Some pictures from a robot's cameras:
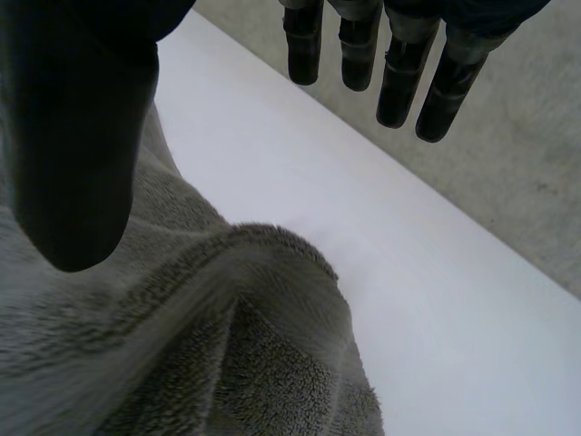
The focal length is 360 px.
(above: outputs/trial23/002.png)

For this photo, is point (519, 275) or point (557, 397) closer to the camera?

Point (557, 397)

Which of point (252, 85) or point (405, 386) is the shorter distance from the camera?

Point (405, 386)

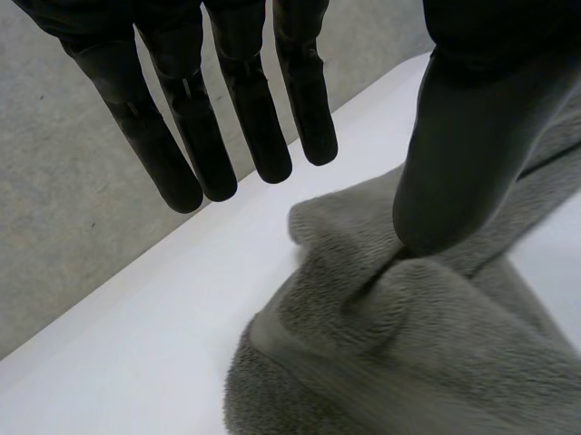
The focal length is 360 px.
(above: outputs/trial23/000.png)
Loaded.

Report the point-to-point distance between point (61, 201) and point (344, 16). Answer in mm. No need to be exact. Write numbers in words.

Seven hundred thirty-three millimetres

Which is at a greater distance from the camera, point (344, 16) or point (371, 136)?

Point (344, 16)

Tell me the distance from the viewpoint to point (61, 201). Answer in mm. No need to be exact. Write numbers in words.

Six hundred eighteen millimetres

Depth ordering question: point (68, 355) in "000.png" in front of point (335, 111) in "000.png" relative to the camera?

Yep

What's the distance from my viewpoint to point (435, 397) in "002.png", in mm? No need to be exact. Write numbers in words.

Three hundred thirty-seven millimetres

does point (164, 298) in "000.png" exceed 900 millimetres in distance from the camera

Nope

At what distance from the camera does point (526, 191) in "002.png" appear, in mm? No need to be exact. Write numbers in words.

Five hundred sixty millimetres

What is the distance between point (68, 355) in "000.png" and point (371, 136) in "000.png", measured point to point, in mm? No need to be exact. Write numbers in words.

Five hundred seventy-two millimetres

